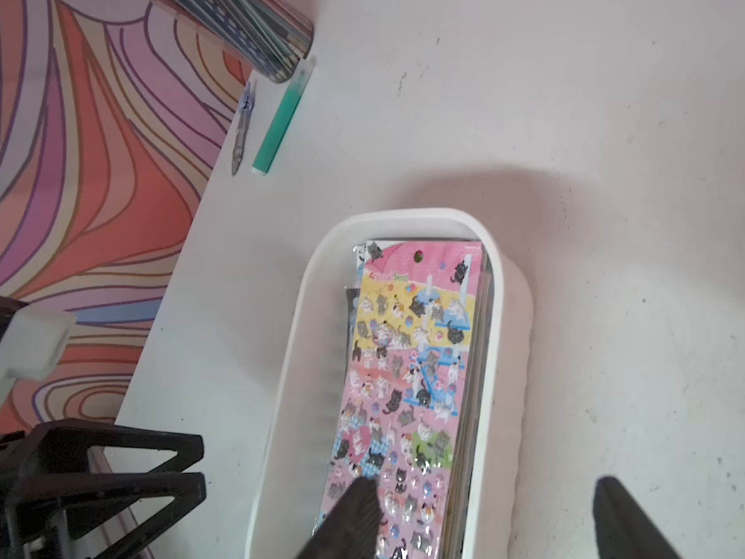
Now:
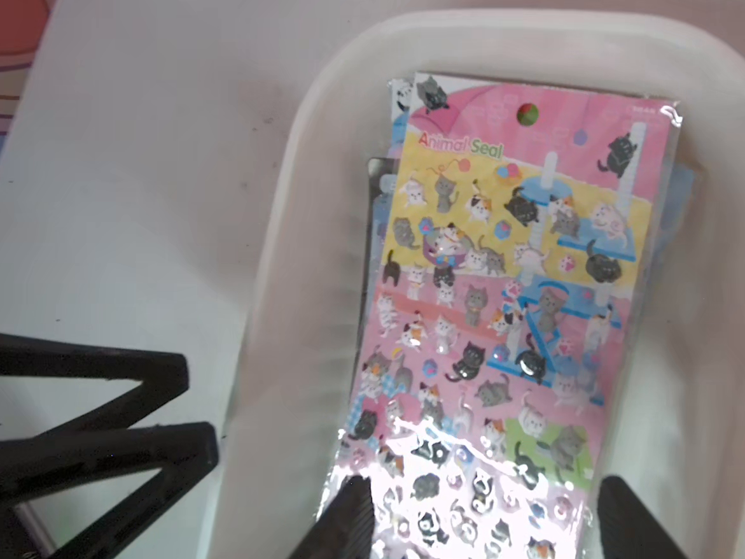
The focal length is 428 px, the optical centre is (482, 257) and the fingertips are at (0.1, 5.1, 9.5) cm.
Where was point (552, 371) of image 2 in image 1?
[433, 399]
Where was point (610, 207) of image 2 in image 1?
[456, 301]
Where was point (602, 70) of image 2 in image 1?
[448, 231]
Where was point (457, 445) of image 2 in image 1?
[388, 453]
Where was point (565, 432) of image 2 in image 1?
[439, 435]
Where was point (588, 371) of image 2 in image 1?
[450, 396]
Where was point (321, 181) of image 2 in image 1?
[320, 305]
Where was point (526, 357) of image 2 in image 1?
[421, 393]
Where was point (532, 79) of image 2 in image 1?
[420, 237]
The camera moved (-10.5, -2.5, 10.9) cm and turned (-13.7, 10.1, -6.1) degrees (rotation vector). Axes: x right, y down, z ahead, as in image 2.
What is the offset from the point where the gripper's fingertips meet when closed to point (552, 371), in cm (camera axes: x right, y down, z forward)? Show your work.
Same point in image 1: (433, 399)
Lens distortion: small
Without the rotation = (433, 399) rotated by (13.7, -10.1, 6.1) degrees = (349, 285)
Shift in x = 349 - 552 = -203 px
Pixels from centre = 349 - 482 = -133 px
Depth = (focal length × move right - pixels from centre × move ahead) / shift = (428 × (-10.5) - (-133) × 10.9) / (-203) = (-4494 - (-1449.7)) / (-203) = -3044.3 / (-203) = 15.0 cm
Right of the camera ≈ 2.4 cm
Down from the camera ≈ 3.7 cm
From the fingertips = (right, down, depth) - fingertips = (2.4, 3.7, 15.0) - (0.1, 5.1, 9.5) = (2.3, -1.4, 5.5) cm
Would the fingertips close on that exact spot? no
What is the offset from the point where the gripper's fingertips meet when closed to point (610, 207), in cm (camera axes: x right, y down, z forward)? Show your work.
Same point in image 1: (456, 301)
Lens distortion: small
Without the rotation = (456, 301) rotated by (13.7, -10.1, 6.1) degrees = (379, 191)
Shift in x = 379 - 610 = -231 px
Pixels from centre = 379 - 482 = -103 px
Depth = (focal length × move right - pixels from centre × move ahead) / shift = (428 × (-10.5) - (-103) × 10.9) / (-231) = (-4494 - (-1122.7)) / (-231) = -3371.3 / (-231) = 14.6 cm
Right of the camera = (x - centre x) × depth / focal length = (610 - 482) × 14.6 / 428 = 4.4 cm
Down from the camera = (y - centre y) × depth / focal length = (207 - 257) × 14.6 / 428 = -1.7 cm
From the fingertips = (right, down, depth) - fingertips = (4.4, -1.7, 14.6) - (0.1, 5.1, 9.5) = (4.3, -6.8, 5.1) cm
Would the fingertips close on that exact spot? no
